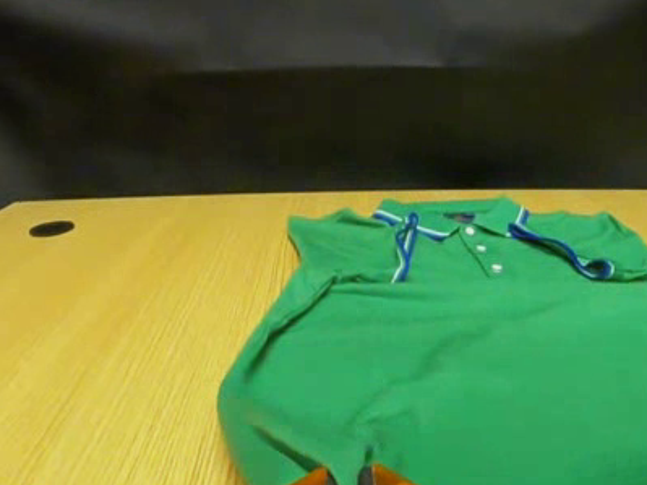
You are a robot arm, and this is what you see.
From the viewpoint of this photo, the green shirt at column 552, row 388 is 25 cm away.
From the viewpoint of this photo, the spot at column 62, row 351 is 32 cm away.
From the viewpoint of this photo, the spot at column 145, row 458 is 23 cm away.
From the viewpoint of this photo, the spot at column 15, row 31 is 62 cm away.
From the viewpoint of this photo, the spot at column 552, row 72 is 62 cm away.
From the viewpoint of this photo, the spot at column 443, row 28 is 62 cm away.
